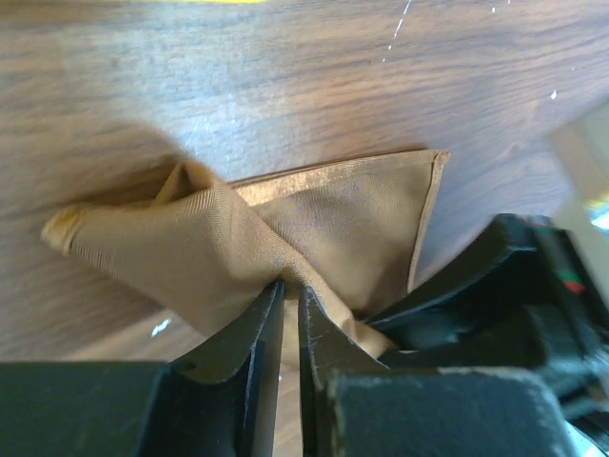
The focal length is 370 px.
Q: Please compare the spot at pixel (523, 84) and the spot at pixel (370, 193) and say which is nearer to the camera. Answer in JSON.
A: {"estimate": "spot at pixel (370, 193)"}
Q: Estimate the camera's range to the spot at pixel (284, 144). In inches, please. Round it. Answer in JSON.
A: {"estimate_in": 6}
Q: How far into the scene is the spot at pixel (288, 370), counting from the camera? In inches, please. Round it. Answer in JSON.
A: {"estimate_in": 8}
Q: distance from camera to the spot at pixel (13, 312)? In inches, please. Round it. Answer in JSON.
A: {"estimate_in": 4}
Q: Where along the depth axis is the spot at pixel (435, 125), counting from the camera? In inches, please. Round it. Answer in JSON.
A: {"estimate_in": 7}
